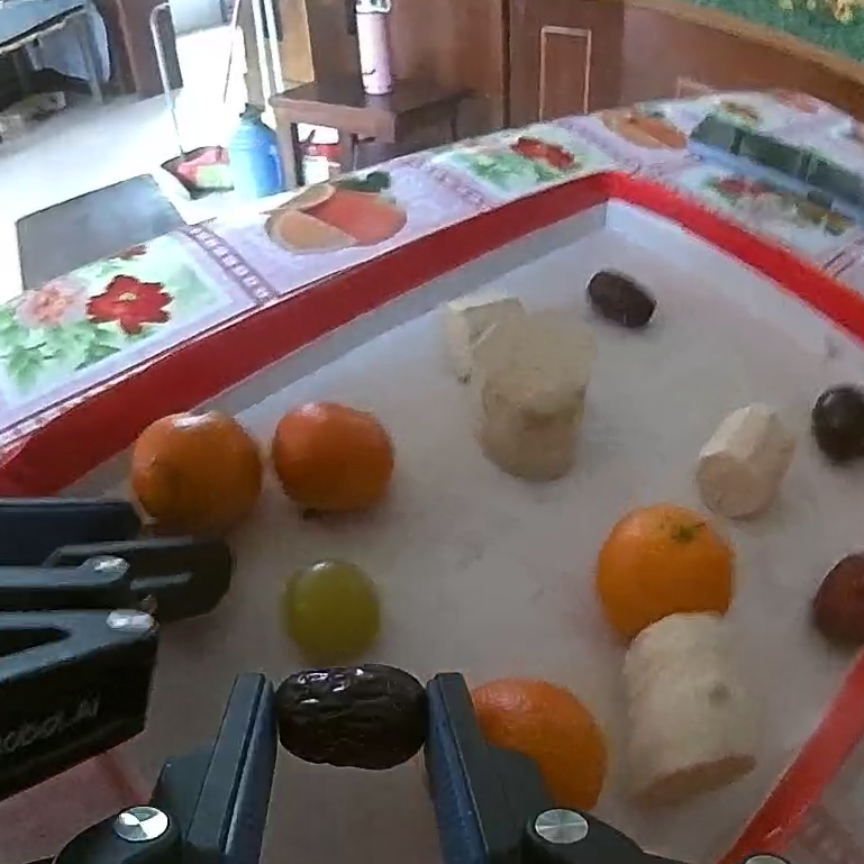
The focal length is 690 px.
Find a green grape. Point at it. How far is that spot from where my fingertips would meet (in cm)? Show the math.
Where the fingertips would meet: at (346, 708), depth ~ 12.9 cm
Green grape: at (332, 606), depth ~ 15.4 cm
Ahead = object depth - fingertip depth = 15.4 - 12.9 = 2.5 cm
Right of the fingertips ~ -0.3 cm
Down from the fingertips ~ -1.7 cm
Distance = sqrt(ahead**2 + right**2 + down**2) = sqrt(2.5**2 + (-0.3)**2 + (-1.7)**2) = 3.0 cm
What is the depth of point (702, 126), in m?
0.37
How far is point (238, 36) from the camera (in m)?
1.88
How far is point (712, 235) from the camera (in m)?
0.25
